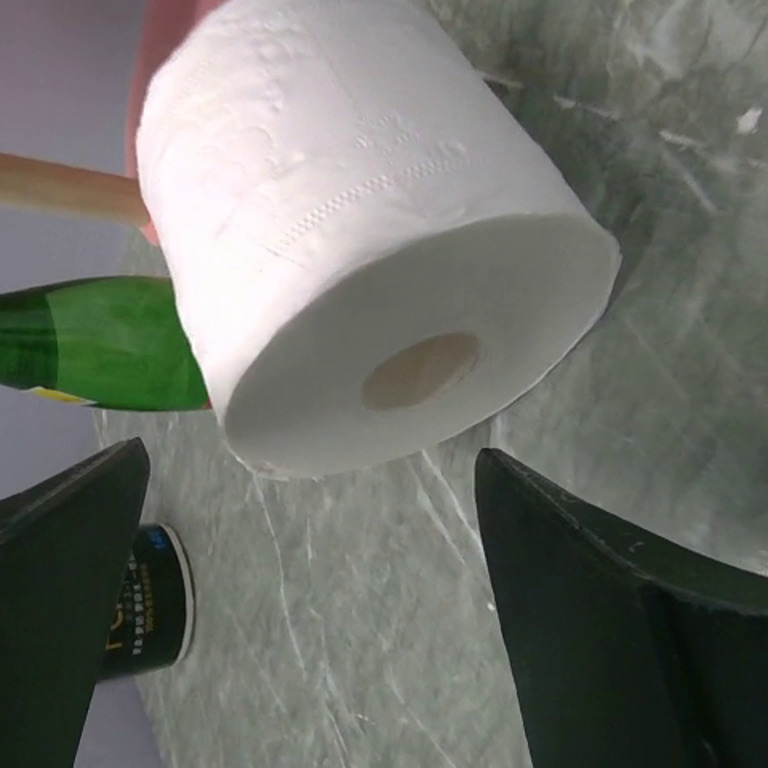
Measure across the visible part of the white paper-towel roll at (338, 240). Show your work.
True size ≈ 14.3 cm
Edges: (183, 45), (481, 419)
Size in pixels = √((481 − 183)² + (419 − 45)²) = 478 px
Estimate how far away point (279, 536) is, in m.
0.336
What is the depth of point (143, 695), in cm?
51.2
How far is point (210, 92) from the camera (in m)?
0.161
